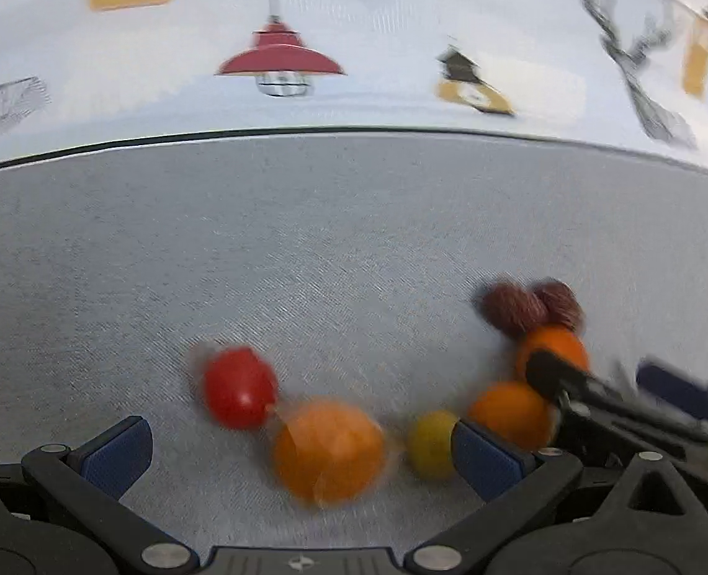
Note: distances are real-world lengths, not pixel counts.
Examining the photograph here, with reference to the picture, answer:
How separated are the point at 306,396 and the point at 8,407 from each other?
0.13 m

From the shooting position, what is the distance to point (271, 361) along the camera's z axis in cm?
18.7

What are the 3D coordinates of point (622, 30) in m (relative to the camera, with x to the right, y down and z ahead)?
(0.287, -0.269, 0.368)

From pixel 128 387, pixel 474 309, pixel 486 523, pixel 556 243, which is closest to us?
pixel 486 523

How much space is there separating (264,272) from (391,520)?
12.0 centimetres

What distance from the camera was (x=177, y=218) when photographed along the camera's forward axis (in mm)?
209

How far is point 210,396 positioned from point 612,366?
0.687 ft

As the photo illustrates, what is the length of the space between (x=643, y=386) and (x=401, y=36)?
0.28 meters

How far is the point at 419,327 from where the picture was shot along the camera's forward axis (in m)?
0.21

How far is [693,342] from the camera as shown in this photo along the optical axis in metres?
0.26

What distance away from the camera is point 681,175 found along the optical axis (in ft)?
1.17

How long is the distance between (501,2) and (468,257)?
0.833ft

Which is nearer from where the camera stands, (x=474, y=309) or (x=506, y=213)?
(x=474, y=309)

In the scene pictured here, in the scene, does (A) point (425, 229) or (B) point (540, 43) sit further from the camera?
(B) point (540, 43)

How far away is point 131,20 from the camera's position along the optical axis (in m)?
0.25

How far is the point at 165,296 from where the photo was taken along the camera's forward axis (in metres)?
0.19

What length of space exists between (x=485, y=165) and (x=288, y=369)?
0.588 ft

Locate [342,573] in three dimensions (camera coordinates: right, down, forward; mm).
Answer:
(-1, 40, 55)

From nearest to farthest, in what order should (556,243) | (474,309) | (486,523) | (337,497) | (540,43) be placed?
(486,523), (337,497), (474,309), (556,243), (540,43)

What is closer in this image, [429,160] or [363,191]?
[363,191]

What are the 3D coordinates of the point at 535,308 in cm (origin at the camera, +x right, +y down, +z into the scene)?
(8.9, 0.9, 21.2)

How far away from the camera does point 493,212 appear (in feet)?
0.85

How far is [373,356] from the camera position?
19.8 centimetres
